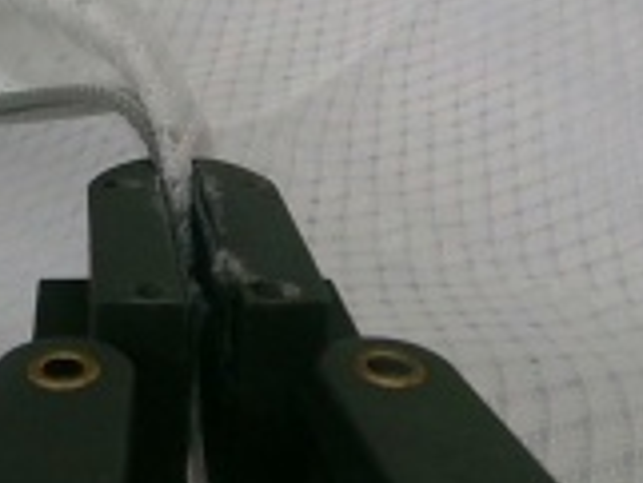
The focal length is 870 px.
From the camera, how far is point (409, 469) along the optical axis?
6.6 cm

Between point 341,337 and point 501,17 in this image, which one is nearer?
point 341,337

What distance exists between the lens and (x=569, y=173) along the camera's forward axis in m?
0.202

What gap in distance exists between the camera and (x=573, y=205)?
19.7 centimetres

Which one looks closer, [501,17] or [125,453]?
[125,453]

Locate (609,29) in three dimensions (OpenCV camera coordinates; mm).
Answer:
(68, -52, 229)

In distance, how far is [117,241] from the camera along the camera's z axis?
0.090 metres

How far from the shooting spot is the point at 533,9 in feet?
0.769

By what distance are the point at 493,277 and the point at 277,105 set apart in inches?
2.65

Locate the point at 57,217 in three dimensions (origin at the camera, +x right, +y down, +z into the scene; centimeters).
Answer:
(-5.9, -0.5, 18.8)

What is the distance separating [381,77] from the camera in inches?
8.72

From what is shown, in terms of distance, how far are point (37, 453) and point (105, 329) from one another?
0.76 inches

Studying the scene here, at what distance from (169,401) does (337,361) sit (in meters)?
0.016

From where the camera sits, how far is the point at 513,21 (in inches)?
9.12

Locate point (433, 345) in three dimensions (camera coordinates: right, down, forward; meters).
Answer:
(0.020, 0.020, 0.175)

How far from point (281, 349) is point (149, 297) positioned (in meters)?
0.013

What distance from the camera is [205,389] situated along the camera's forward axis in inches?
3.51

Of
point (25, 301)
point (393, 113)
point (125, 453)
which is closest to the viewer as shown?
point (125, 453)

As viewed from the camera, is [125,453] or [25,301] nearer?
[125,453]

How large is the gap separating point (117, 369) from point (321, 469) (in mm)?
20

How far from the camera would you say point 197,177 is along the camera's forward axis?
0.361ft

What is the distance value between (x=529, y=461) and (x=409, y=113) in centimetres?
15.3

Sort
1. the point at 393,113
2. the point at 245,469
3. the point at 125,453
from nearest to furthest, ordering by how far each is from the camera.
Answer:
the point at 125,453, the point at 245,469, the point at 393,113
